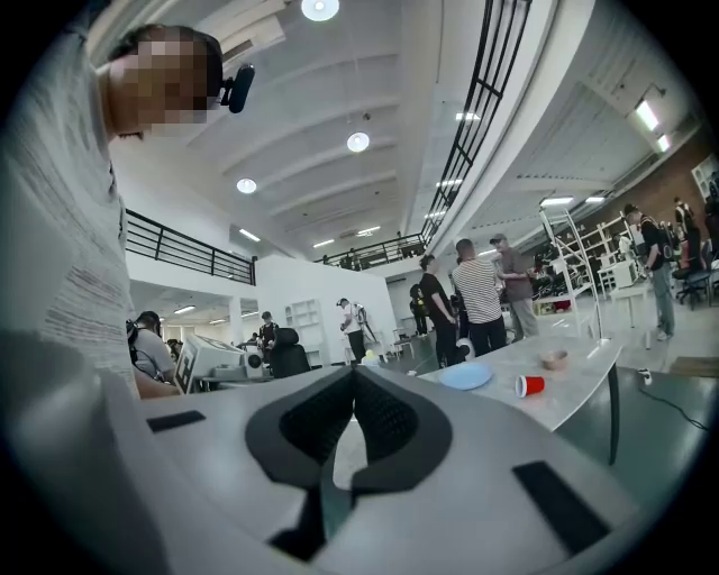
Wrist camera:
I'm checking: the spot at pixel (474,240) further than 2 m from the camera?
Yes
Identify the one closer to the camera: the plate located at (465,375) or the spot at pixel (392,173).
The plate located at (465,375)
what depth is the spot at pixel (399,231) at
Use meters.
8.66 m
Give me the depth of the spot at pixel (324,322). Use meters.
4.37 m
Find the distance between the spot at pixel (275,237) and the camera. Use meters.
6.88 m
